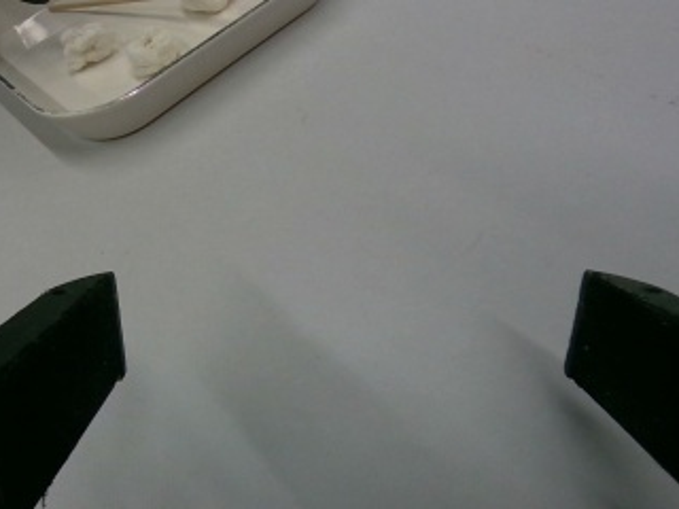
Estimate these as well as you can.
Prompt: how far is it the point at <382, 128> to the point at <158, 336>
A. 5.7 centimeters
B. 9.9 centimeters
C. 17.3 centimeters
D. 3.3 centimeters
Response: B.

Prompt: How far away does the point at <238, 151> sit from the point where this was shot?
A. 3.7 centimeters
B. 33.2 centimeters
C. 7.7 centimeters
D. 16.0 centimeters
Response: D.

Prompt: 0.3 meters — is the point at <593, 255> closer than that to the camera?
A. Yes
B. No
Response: A.

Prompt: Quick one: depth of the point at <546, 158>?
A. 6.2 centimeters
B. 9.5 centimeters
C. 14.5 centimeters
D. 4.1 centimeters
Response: C.

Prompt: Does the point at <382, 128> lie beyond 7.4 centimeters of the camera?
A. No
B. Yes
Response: B.

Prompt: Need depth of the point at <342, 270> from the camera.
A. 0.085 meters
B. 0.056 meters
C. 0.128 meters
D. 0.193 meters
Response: C.

